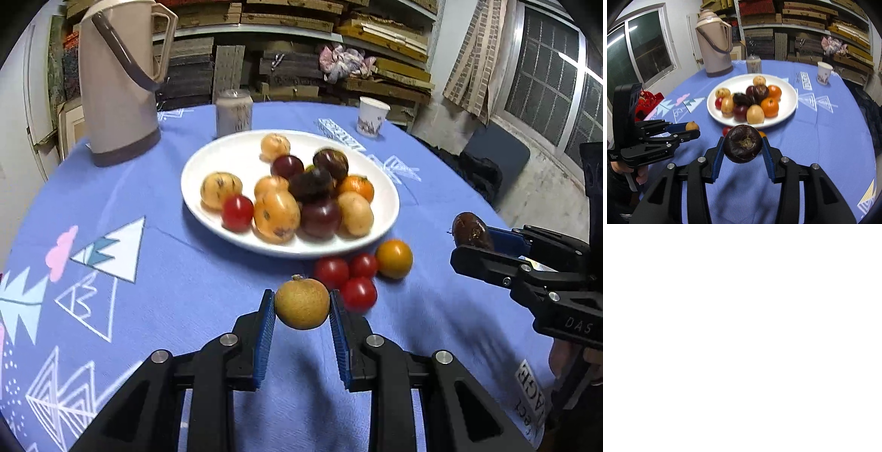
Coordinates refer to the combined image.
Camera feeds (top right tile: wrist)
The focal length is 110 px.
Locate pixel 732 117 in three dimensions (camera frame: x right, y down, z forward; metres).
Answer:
(-0.027, 0.011, 0.265)

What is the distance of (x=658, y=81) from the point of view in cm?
97.8

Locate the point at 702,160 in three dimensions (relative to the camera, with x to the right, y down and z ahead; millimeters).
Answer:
(-31, 37, 73)

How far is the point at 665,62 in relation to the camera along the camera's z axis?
3.429 ft

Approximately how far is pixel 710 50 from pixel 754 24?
102.7 cm

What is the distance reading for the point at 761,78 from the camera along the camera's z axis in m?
0.343

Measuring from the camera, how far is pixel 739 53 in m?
1.271

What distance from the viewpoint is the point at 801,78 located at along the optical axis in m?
0.398

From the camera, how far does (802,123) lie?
8.97 inches

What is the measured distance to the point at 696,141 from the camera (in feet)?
0.777

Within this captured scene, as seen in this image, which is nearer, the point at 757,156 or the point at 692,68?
the point at 757,156

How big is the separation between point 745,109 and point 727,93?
0.100 m

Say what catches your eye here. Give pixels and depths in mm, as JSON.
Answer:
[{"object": "dark fruit", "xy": [743, 143], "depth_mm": 100}]

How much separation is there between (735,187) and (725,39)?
1.884ft

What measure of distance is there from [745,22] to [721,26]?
38.47 inches

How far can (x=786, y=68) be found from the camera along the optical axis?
19.30 inches

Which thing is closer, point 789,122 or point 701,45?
point 789,122

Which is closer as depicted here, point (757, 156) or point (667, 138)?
point (667, 138)
